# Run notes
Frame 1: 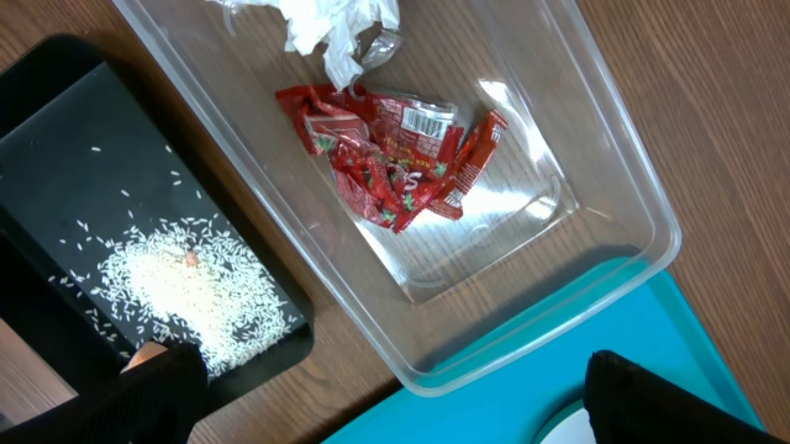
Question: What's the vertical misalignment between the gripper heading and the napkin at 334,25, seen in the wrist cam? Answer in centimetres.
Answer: up by 7.3 centimetres

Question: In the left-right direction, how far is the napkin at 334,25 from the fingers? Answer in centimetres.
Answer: left by 3.6 centimetres

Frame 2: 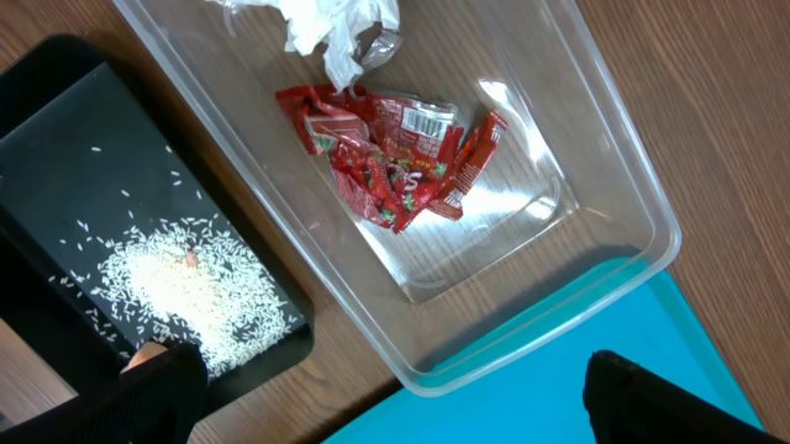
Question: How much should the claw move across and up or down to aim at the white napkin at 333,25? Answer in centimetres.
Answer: left by 3.6 centimetres and up by 7.3 centimetres

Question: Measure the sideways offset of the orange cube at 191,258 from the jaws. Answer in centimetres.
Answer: left by 16.3 centimetres

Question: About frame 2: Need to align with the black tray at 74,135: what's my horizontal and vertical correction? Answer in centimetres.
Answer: left by 23.9 centimetres and up by 0.0 centimetres

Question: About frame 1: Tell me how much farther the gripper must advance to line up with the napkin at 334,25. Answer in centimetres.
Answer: 19.1 centimetres

